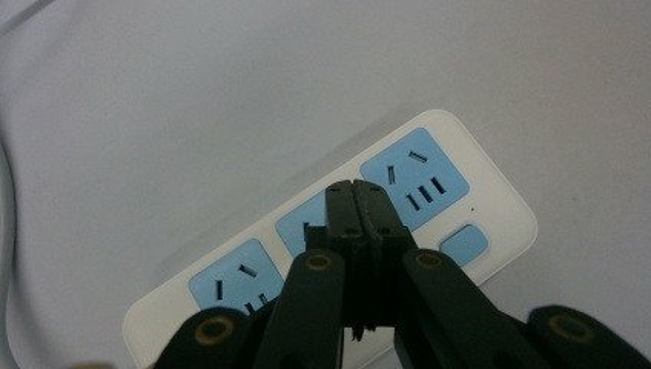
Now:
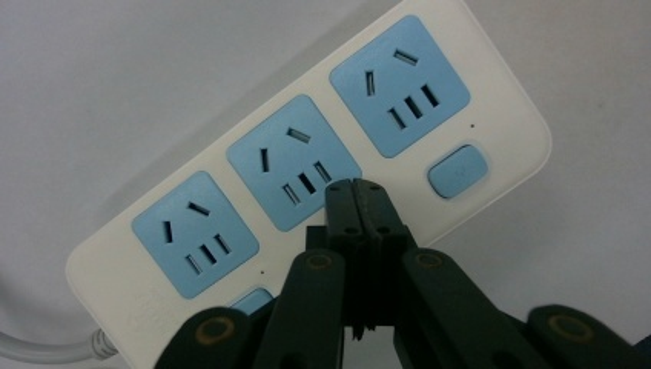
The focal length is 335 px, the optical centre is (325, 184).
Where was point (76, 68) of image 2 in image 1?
[151, 155]
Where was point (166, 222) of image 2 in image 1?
[219, 281]
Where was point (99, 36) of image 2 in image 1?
[174, 132]
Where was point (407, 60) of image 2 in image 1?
[419, 159]
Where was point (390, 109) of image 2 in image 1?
[407, 195]
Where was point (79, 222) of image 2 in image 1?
[128, 284]
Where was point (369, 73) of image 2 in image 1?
[390, 167]
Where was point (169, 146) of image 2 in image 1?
[218, 221]
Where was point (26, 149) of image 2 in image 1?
[97, 219]
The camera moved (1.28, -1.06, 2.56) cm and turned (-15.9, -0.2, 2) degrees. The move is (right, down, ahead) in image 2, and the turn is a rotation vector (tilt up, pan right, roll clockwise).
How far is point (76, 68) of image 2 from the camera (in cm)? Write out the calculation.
Same point in image 1: (151, 155)
Lens distortion: small
Corrected for the turn = (151, 155) rotated by (15.9, 0.2, -2) degrees = (139, 63)
Parallax in x = 139 - 76 = 63 px
Pixels from centre = 139 - 325 = -186 px
Depth = (focal length · move right - pixels from centre · move ahead) / parallax = (335 · 1.28 - (-186) · 2.56) / 63 = (428.8 - (-476.16)) / 63 = 904.96 / 63 = 14.4 cm
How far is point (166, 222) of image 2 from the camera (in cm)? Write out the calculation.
Same point in image 1: (219, 281)
Lens distortion: small
Corrected for the turn = (219, 281) rotated by (15.9, 0.2, -2) degrees = (226, 189)
Parallax in x = 226 - 166 = 60 px
Pixels from centre = 226 - 325 = -99 px
Depth = (focal length · move right - pixels from centre · move ahead) / parallax = (335 · 1.28 - (-99) · 2.56) / 60 = (428.8 - (-253.44)) / 60 = 682.24 / 60 = 11.4 cm
